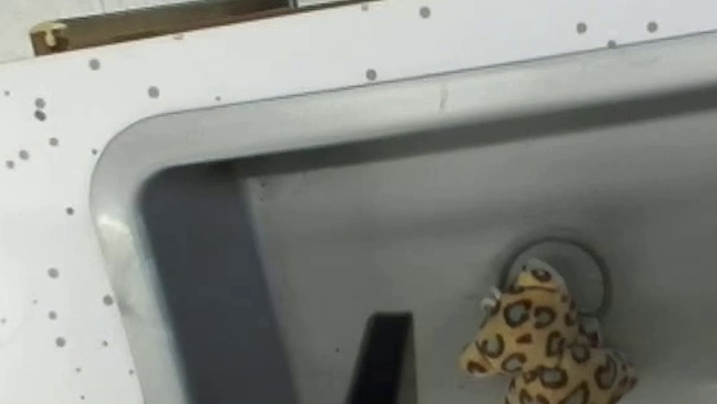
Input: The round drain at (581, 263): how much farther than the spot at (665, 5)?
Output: 9.4 cm
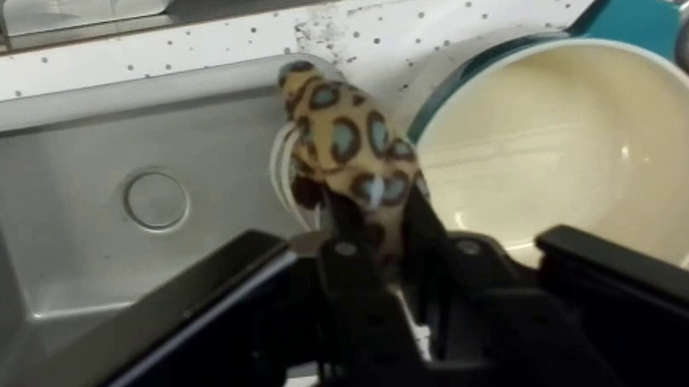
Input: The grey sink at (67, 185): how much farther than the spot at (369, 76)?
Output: 7.7 cm
